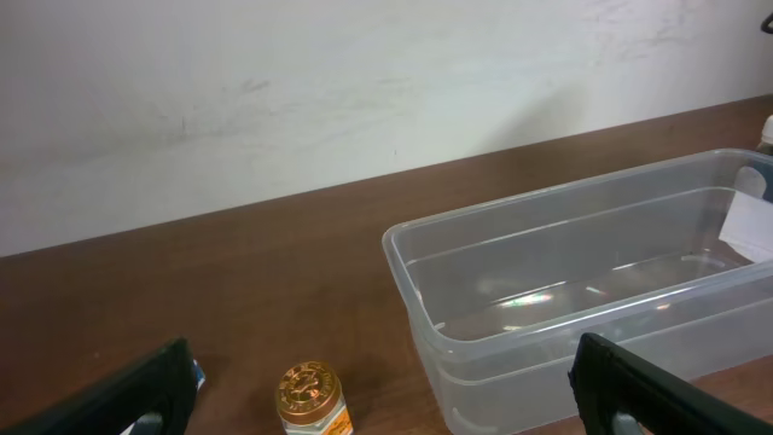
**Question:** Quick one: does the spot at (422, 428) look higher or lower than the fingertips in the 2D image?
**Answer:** lower

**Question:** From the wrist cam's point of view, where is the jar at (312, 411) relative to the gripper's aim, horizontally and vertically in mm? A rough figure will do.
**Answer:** left by 43mm, down by 128mm

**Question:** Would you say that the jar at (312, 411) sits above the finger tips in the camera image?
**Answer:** no

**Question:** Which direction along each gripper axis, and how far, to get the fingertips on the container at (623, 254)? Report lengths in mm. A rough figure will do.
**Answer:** right by 216mm, down by 114mm, forward by 236mm

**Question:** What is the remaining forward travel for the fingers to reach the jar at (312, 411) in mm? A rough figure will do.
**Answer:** 84mm

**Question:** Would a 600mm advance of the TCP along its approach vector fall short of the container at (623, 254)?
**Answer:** no

